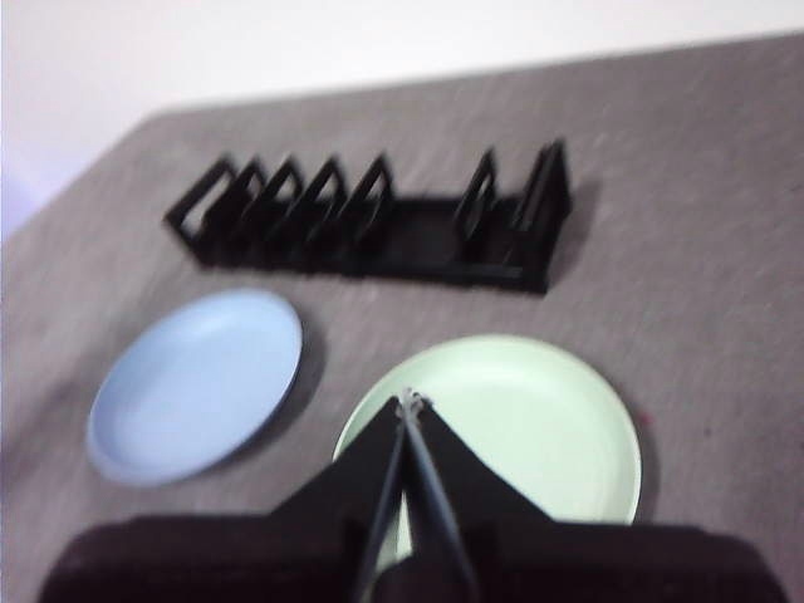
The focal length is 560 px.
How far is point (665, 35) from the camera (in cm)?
67.9
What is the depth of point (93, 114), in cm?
116.0
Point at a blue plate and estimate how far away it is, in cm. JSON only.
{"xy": [207, 373], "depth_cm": 52.7}
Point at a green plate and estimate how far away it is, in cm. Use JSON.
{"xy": [534, 411], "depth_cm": 40.5}
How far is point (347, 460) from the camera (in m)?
0.097
